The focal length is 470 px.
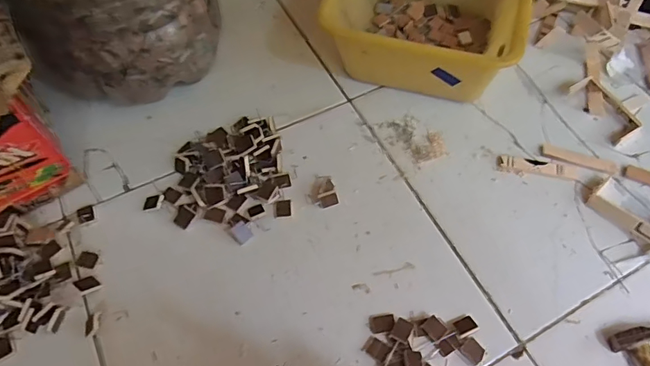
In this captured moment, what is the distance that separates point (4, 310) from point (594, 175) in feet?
2.32

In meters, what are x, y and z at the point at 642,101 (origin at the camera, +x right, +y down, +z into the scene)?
(0.471, -0.120, 0.640)

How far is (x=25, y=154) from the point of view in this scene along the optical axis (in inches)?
21.90

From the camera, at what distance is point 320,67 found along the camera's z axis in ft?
2.35

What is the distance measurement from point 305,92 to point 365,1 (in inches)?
6.93

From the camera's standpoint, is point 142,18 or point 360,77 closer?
point 142,18

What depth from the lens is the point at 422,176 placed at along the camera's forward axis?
60.2cm

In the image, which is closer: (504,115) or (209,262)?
(209,262)

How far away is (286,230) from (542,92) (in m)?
0.43

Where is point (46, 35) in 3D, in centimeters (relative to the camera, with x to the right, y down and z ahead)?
(-32.1, -17.2, 58.3)

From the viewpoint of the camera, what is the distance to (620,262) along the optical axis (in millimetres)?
528

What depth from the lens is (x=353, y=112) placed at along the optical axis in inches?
26.25

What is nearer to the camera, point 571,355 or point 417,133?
point 571,355

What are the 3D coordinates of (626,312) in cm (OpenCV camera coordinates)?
(34.5, 14.8, 49.7)

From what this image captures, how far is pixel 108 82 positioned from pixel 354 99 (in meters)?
0.32

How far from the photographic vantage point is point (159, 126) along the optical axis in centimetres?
66.8

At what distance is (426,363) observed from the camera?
0.48 meters

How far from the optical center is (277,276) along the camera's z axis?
1.805 ft

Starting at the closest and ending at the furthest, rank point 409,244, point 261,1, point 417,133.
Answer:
point 409,244
point 417,133
point 261,1

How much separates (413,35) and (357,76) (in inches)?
5.18

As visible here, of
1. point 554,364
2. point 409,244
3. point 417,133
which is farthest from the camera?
point 417,133

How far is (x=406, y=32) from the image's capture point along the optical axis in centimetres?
72.0

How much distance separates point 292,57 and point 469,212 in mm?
371
